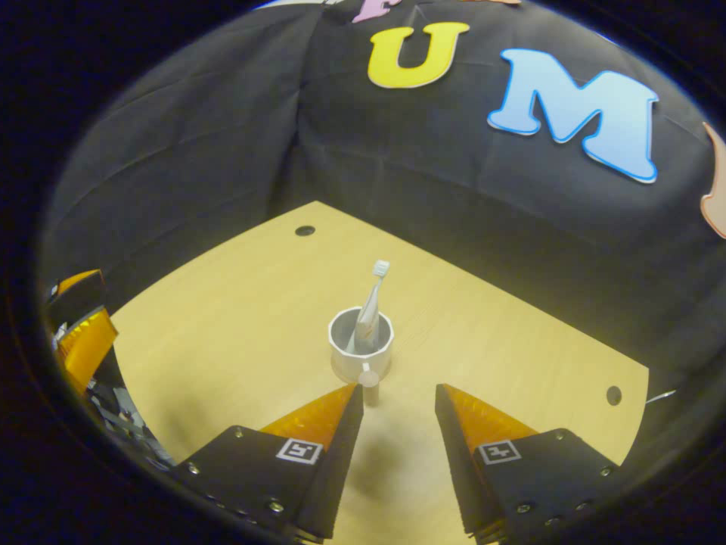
camera range to the surface at (417, 407): 285 millimeters
range to the surface at (401, 157): 556 millimeters
estimated depth of the surface at (462, 426): 84 millimeters
